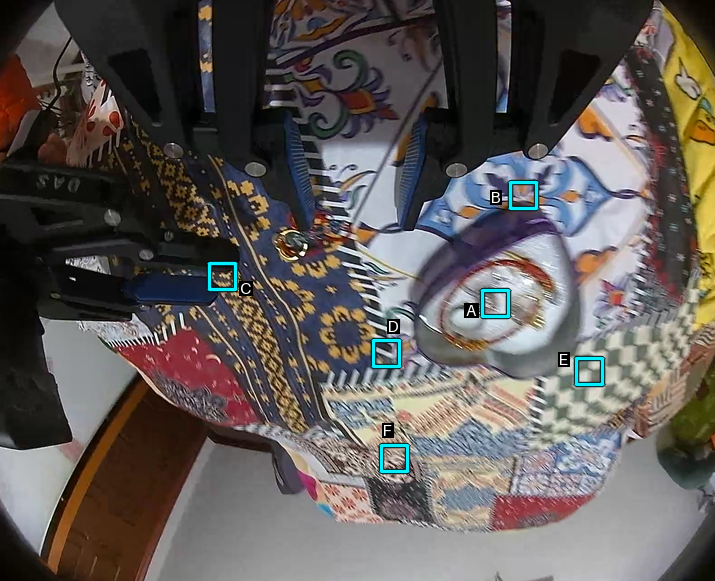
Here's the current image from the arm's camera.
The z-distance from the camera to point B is 12 cm.
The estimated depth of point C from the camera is 19 cm.
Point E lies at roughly 16 cm from the camera.
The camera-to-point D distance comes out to 19 cm.
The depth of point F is 44 cm.
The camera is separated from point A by 13 cm.
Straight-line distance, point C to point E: 30 cm.
